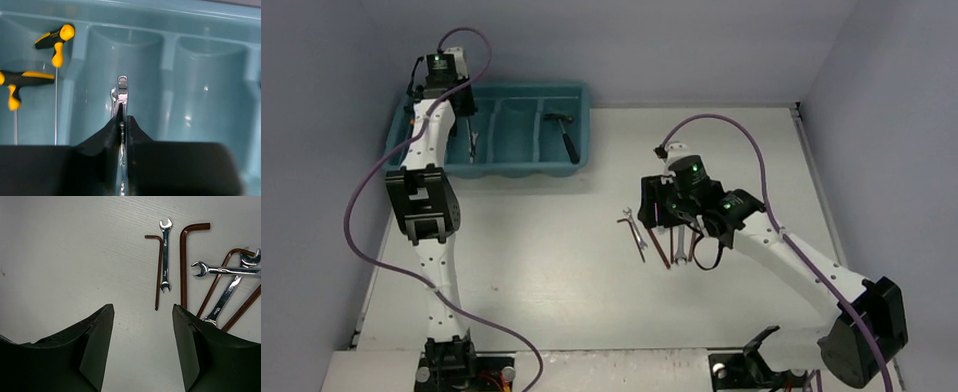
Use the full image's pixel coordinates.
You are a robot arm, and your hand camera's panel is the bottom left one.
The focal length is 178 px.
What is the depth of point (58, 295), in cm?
35.2
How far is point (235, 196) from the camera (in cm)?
26.1
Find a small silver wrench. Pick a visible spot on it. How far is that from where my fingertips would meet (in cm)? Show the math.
Where the fingertips would meet: pixel (142, 308), depth ~ 14.9 cm
Small silver wrench: pixel (165, 254), depth ~ 28.9 cm
Ahead = object depth - fingertip depth = 28.9 - 14.9 = 14.0 cm
Right of the fingertips ~ 3.8 cm
Down from the fingertips ~ -6.7 cm
Distance = sqrt(ahead**2 + right**2 + down**2) = sqrt(14.0**2 + 3.8**2 + (-6.7)**2) = 16.0 cm
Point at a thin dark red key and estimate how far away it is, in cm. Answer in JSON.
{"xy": [159, 271], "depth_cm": 29.6}
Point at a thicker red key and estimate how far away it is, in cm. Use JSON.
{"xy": [183, 266], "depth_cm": 28.0}
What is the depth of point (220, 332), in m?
0.08
